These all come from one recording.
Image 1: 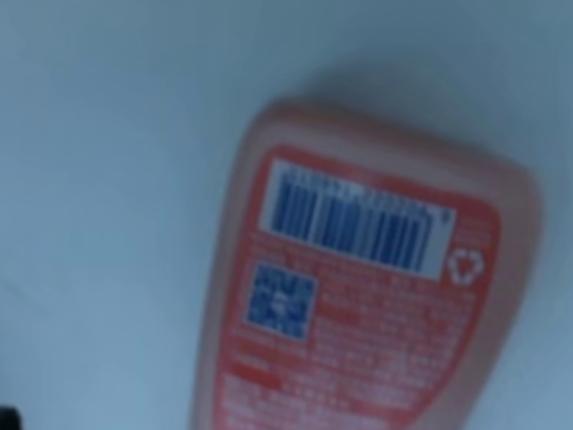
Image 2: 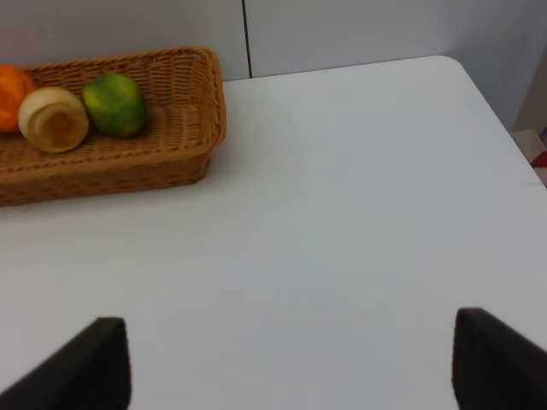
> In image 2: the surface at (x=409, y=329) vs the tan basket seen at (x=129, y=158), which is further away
the tan basket seen at (x=129, y=158)
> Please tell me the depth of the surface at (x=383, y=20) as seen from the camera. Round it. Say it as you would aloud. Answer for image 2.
sixty-three centimetres
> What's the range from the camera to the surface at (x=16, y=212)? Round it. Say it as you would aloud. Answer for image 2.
fifty-three centimetres
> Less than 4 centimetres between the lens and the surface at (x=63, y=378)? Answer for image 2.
no
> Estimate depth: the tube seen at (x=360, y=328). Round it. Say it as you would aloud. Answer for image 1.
sixteen centimetres
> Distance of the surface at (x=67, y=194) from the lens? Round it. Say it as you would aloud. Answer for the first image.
nineteen centimetres
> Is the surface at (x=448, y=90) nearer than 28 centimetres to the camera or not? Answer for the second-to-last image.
yes
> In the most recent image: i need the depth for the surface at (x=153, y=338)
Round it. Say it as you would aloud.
forty-two centimetres
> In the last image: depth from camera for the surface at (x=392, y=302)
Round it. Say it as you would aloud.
forty-two centimetres
